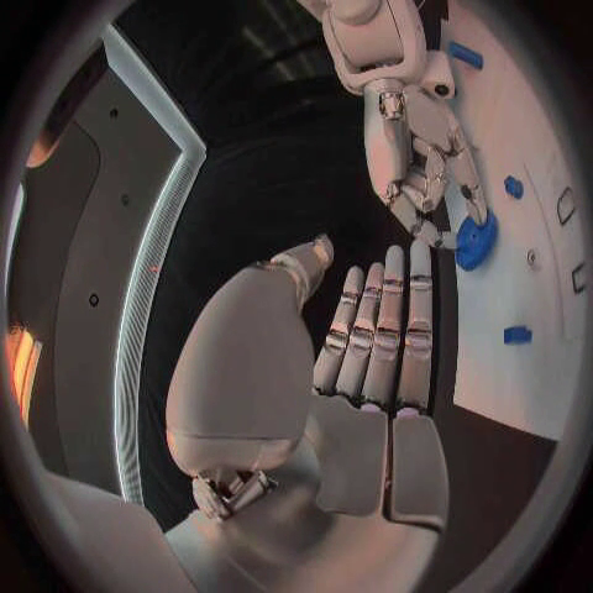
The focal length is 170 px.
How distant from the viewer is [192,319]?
0.64 metres

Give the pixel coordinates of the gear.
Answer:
[475,241]
